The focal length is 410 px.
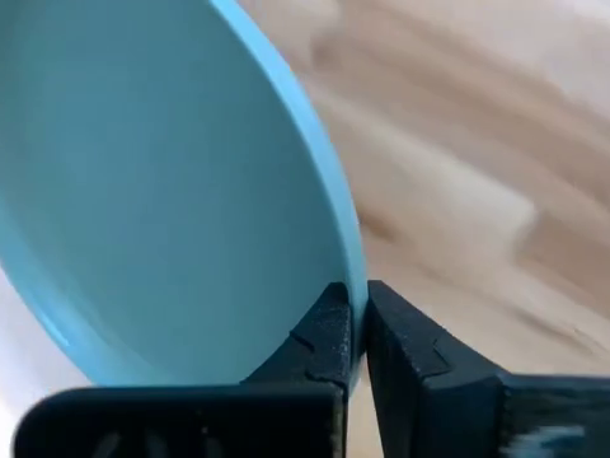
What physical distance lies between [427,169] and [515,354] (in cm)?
10.8

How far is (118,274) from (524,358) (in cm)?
20.2

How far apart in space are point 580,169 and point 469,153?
5.4cm

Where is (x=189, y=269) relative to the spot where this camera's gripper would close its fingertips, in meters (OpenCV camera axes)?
(-0.054, -0.005, 0.036)

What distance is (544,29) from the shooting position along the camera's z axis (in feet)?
0.643

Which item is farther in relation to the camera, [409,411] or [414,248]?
[414,248]

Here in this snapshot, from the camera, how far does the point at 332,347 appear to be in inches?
2.73

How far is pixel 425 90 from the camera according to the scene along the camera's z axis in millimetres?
211

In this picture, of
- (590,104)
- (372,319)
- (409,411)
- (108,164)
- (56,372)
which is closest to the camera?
(409,411)

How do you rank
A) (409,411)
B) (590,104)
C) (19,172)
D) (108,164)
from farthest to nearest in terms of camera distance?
(590,104) > (19,172) > (108,164) > (409,411)

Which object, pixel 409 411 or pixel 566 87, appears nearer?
pixel 409 411

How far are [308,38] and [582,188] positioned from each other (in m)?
0.161

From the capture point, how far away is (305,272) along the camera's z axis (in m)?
0.117

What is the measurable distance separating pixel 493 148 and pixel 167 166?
15.9 centimetres

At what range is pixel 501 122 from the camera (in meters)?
0.205

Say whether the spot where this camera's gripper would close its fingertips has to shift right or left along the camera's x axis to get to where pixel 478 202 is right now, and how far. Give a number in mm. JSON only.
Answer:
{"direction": "right", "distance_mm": 76}

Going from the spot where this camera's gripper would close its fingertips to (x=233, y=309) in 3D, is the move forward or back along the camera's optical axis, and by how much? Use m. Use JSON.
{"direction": "forward", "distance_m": 0.031}

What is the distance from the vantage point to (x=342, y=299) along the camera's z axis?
0.303 ft

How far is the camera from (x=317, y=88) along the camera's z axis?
223 millimetres

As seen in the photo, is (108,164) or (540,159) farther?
(540,159)

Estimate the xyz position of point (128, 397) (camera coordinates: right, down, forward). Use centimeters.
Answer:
(-1.5, 1.4, 3.6)

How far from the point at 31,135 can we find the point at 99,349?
9.2 centimetres

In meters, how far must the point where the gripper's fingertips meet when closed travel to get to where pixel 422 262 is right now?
0.122

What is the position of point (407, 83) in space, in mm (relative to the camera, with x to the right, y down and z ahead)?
(53, -76, 213)

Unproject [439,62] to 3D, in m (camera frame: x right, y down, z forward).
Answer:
(0.069, -0.085, 0.208)

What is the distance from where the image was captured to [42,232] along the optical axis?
0.178 meters

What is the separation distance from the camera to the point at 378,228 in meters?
0.224
